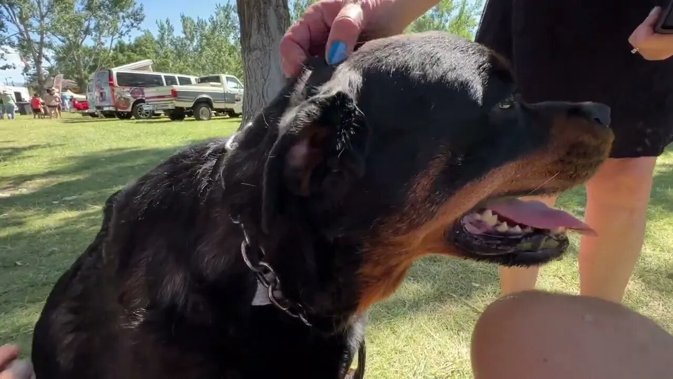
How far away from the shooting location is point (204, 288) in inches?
59.9

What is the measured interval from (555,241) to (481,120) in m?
0.60

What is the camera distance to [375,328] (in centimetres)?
309

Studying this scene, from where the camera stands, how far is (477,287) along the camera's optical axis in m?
3.51

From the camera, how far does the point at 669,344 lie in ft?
4.71

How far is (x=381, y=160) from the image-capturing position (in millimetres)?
1565

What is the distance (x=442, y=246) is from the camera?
177 cm

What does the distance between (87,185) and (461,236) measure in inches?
280

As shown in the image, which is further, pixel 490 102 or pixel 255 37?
pixel 255 37

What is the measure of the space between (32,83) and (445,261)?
7115cm

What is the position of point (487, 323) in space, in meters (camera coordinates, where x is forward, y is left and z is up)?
(1.73, -0.52, -0.47)

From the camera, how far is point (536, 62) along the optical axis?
91.2 inches

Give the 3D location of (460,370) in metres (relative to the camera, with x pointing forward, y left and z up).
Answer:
(2.68, -0.67, -0.98)

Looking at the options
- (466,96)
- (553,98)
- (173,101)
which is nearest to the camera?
(466,96)

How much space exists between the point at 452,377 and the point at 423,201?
1.43m

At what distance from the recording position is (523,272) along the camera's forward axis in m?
2.44

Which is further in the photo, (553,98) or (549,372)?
(553,98)

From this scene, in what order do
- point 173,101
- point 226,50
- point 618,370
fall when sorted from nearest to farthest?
1. point 618,370
2. point 173,101
3. point 226,50

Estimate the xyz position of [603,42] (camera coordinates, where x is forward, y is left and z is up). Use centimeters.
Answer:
(220, -118, 65)

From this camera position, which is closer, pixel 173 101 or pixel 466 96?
pixel 466 96

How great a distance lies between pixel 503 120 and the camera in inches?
67.5

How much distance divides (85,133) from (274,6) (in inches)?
507

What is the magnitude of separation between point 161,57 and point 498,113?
2708 inches
